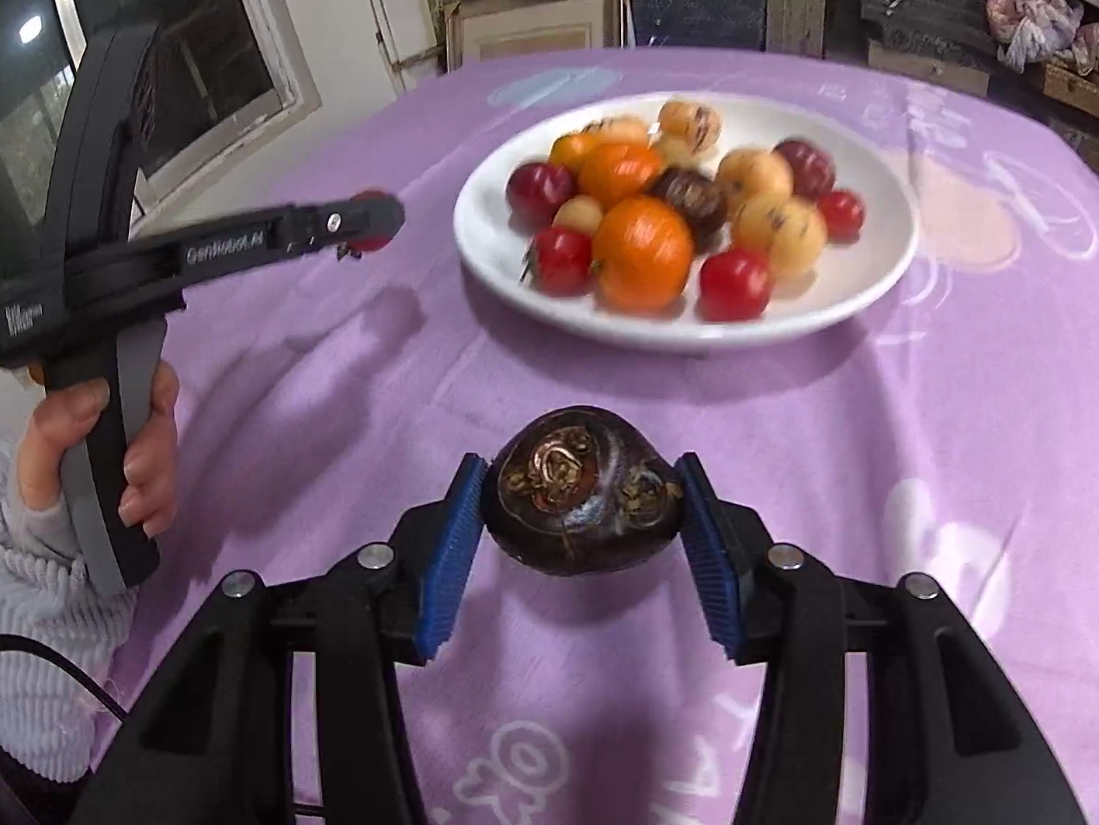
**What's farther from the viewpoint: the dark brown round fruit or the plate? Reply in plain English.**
Of the dark brown round fruit and the plate, the camera is farther from the plate.

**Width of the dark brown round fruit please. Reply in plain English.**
The dark brown round fruit measures 0.040 m across.

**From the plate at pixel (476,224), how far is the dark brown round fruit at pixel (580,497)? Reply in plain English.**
Measured in 3D, the distance from the plate to the dark brown round fruit is 0.194 m.

